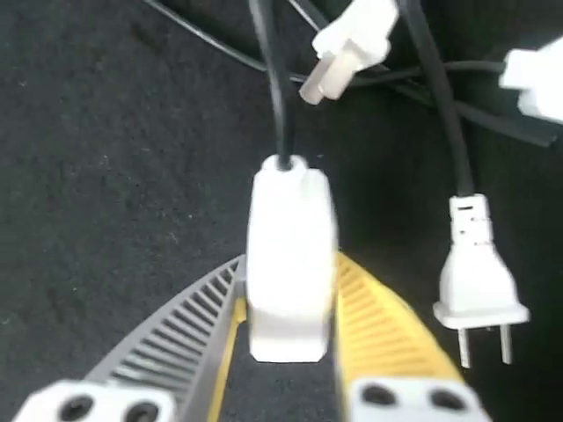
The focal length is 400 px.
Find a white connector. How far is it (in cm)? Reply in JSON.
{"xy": [289, 254], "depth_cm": 9.9}
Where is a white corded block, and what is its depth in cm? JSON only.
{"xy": [291, 219], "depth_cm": 9.9}
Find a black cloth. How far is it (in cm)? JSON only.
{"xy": [106, 157], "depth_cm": 14.3}
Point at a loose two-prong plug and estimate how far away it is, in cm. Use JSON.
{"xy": [479, 294], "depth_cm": 11.7}
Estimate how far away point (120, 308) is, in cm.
15.2
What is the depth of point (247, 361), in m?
0.147
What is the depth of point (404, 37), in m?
0.121
